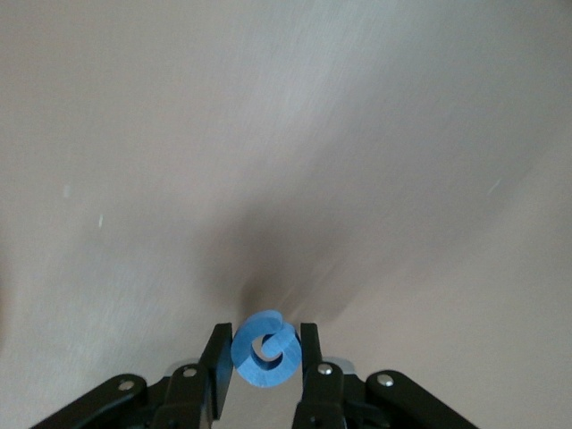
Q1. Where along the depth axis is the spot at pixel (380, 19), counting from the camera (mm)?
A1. About 160 millimetres

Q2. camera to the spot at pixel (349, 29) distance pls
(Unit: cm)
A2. About 16.0 centimetres

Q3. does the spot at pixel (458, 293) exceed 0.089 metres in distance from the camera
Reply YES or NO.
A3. YES

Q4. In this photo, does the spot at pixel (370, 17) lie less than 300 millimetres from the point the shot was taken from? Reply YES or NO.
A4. YES

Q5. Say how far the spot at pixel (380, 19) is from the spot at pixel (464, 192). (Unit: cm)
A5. About 9.3 centimetres

